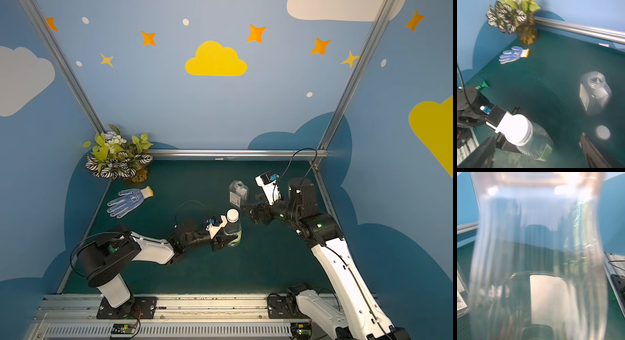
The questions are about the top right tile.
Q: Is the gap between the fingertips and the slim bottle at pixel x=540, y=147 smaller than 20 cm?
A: yes
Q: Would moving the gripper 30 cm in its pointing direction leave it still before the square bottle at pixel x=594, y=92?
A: no
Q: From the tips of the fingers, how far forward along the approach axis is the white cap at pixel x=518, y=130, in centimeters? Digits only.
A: 4.2
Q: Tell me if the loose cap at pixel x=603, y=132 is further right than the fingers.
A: yes
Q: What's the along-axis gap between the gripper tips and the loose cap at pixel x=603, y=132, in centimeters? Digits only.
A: 16.9
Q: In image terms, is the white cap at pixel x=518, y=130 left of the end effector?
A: yes
